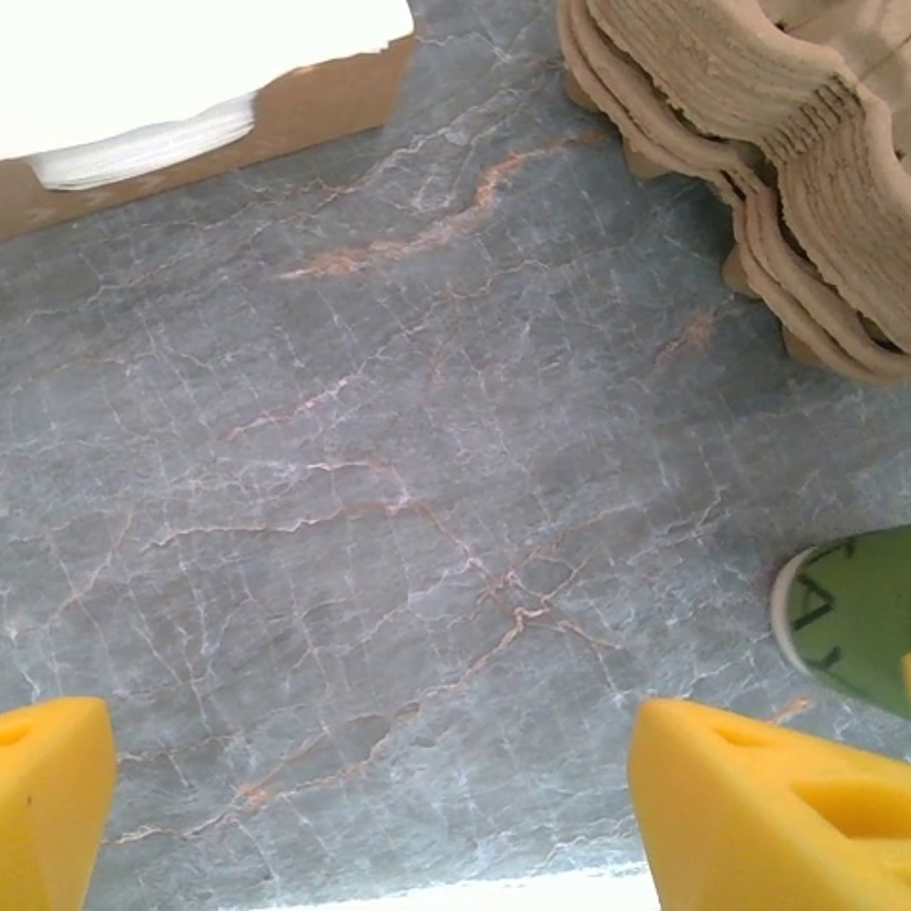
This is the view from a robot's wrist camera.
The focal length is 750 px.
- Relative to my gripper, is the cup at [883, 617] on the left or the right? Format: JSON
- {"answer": "right"}
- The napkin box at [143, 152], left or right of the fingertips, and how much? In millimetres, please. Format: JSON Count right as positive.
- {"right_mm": -82}
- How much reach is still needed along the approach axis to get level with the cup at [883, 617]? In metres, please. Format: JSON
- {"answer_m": 0.130}
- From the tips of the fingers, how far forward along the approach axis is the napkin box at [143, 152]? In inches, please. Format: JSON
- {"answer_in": 8.4}
